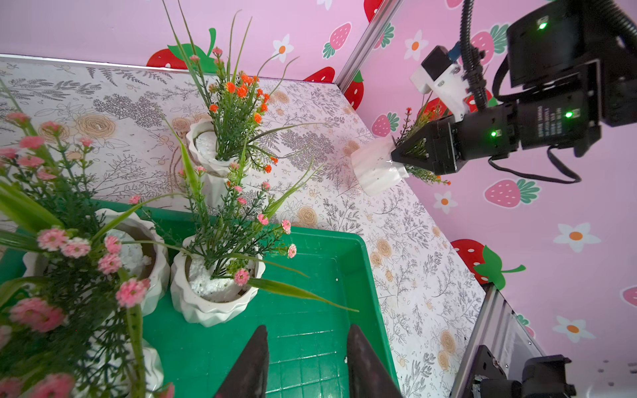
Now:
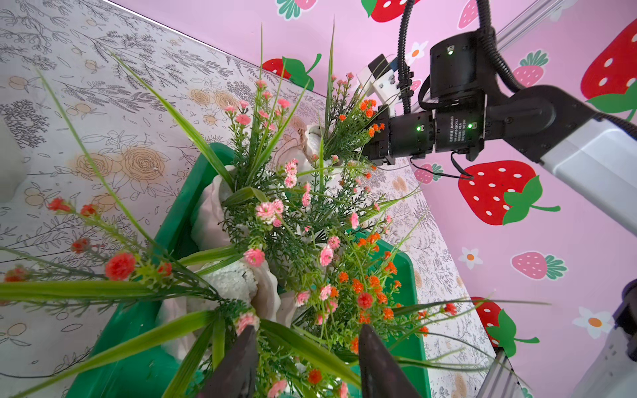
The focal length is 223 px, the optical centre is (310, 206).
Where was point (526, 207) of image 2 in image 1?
hidden
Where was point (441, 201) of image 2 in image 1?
hidden
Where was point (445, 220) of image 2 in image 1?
hidden
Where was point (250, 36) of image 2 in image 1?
[113, 33]
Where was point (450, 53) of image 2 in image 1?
moved
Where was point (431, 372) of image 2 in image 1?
[411, 343]
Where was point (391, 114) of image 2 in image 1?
moved
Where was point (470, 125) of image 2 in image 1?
moved
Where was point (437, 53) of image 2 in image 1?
moved
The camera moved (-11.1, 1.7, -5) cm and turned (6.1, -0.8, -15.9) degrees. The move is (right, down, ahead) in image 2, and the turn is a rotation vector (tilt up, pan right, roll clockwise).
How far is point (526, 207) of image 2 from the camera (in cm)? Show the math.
Same point in image 1: hidden, so can't triangulate
Estimated depth ≈ 58.3 cm
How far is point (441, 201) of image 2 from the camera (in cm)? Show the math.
Same point in image 1: hidden, so can't triangulate
Estimated depth ≈ 73.5 cm
